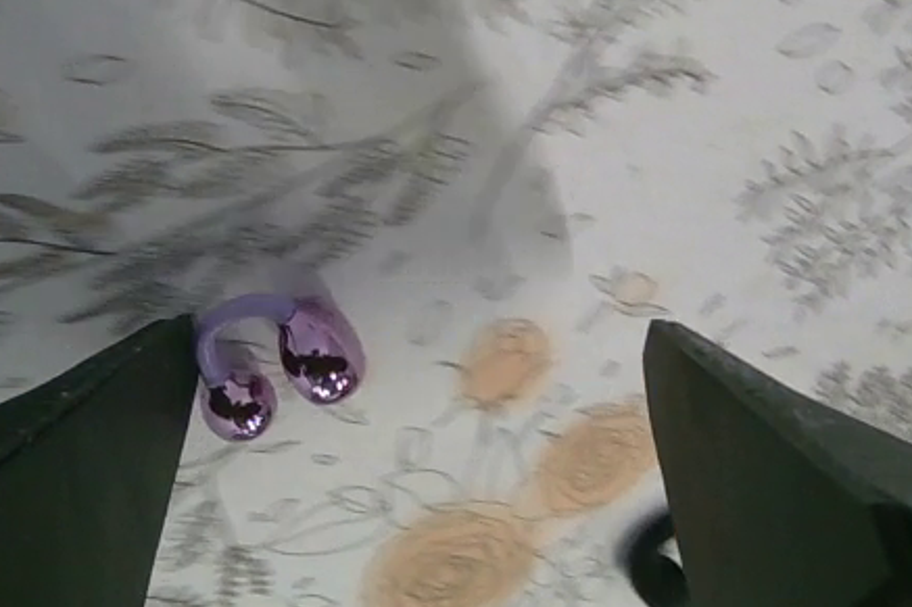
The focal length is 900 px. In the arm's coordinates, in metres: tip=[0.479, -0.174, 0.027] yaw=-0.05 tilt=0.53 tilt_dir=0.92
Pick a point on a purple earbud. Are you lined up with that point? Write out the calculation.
Purple earbud: at (316, 338)
Going straight down, the gripper lands at: (391, 297)
Error right in the image ≈ -0.015 m
Error up in the image ≈ -0.005 m
Image right, in the arm's axes = (cos(yaw), sin(yaw)) = (cos(-0.05), sin(-0.05)) = (0.999, -0.050)
Image up, in the arm's axes = (-sin(yaw), cos(yaw)) = (0.050, 0.999)
Move = error right × image right + error up × image up = -0.015 × (0.999, -0.050) + (-0.005) × (0.050, 0.999) = (-0.015, -0.004) m
Target = tip + move = (0.479, -0.174) + (-0.015, -0.004) = (0.464, -0.178) m
Distance to move = √((-0.015)² + (-0.004)²) = 0.016 m
Lined up (within 0.02 m)? 0.016 < 0.02, so yes
